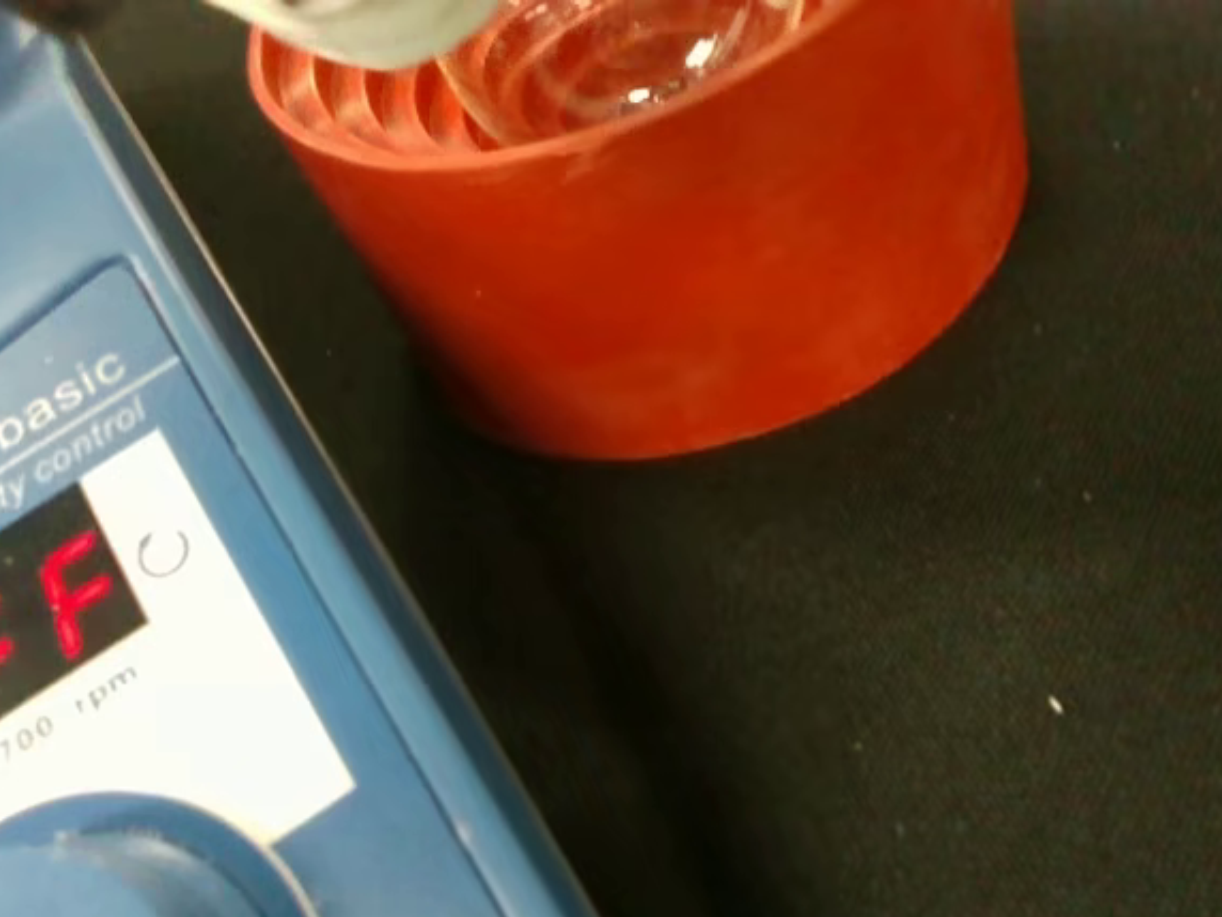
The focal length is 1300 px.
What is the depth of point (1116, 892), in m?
0.119
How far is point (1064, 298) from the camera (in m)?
0.162
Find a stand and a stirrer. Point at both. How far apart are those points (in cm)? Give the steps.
Stand: pixel (740, 259), depth ≈ 14.3 cm
Stirrer: pixel (75, 725), depth ≈ 10.9 cm
Offset across the image ≈ 7.5 cm
Depth offset = 14.3 - 10.9 = 3.4 cm
Total distance = √(offset across the image² + depth offset²) = √(7.5² + 3.4²) = 8.2 cm
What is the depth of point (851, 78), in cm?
13.4
